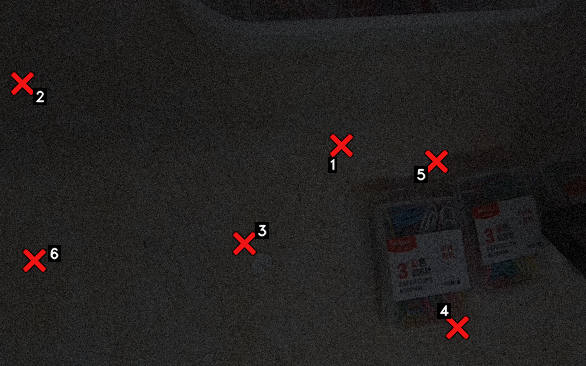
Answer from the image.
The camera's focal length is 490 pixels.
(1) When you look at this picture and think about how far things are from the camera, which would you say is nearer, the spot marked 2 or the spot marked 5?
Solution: the spot marked 2
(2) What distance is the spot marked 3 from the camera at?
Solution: 10.9 inches
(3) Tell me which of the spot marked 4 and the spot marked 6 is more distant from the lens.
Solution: the spot marked 4
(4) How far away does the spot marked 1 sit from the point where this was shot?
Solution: 11.7 inches
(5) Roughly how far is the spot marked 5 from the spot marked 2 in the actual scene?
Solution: 9.6 inches
